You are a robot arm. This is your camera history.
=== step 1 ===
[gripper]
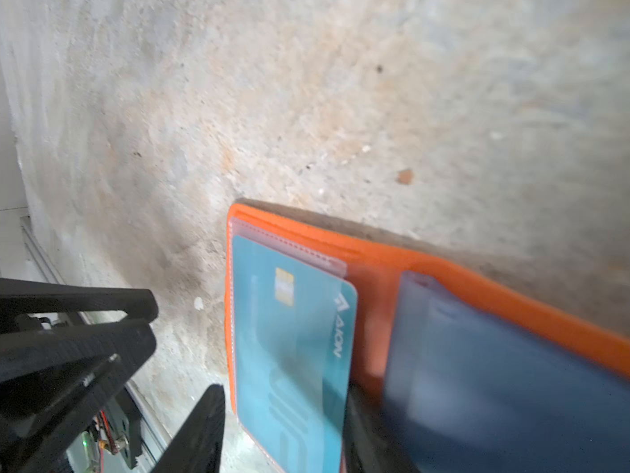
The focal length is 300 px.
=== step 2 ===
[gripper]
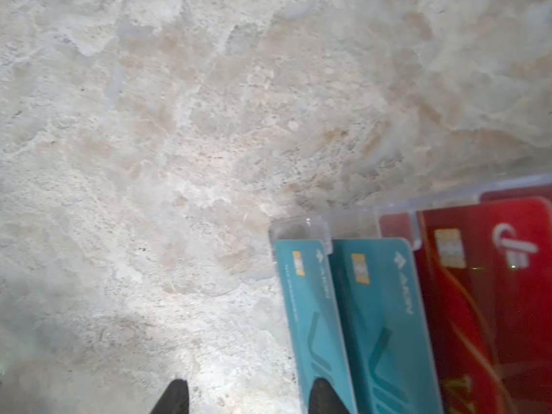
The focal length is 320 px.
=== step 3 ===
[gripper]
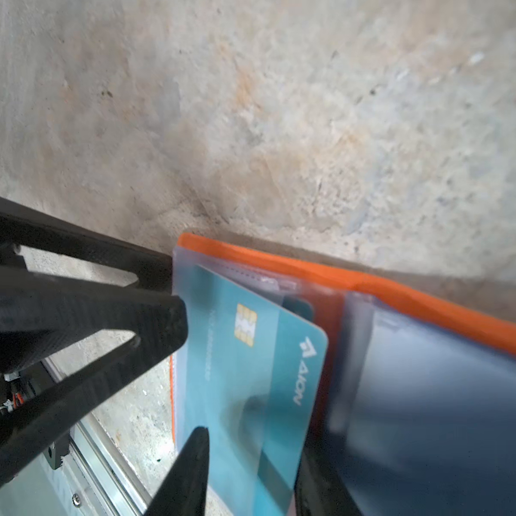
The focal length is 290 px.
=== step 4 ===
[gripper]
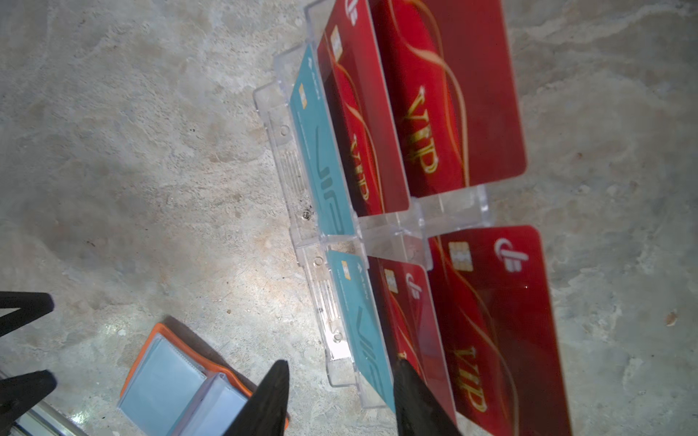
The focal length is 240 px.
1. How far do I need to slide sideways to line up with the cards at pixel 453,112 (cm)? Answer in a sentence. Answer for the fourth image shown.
The left-right offset of the cards at pixel 453,112 with respect to the end effector is 4.1 cm right.
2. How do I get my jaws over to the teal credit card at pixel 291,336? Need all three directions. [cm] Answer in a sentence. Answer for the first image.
The gripper-frame move from the fingertips to the teal credit card at pixel 291,336 is 0.5 cm right, 1.3 cm up and 1.3 cm forward.
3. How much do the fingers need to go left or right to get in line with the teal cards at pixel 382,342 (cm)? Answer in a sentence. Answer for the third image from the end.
The horizontal offset in the image from the tool tip to the teal cards at pixel 382,342 is 5.1 cm right.
